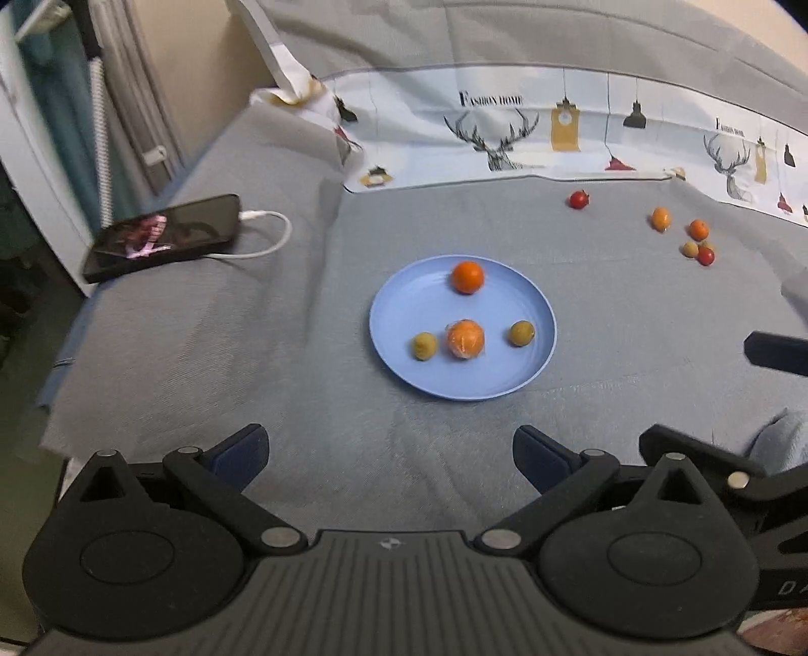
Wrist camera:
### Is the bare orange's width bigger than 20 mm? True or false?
True

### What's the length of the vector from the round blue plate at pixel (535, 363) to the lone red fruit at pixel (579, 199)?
334 mm

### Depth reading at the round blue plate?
359 mm

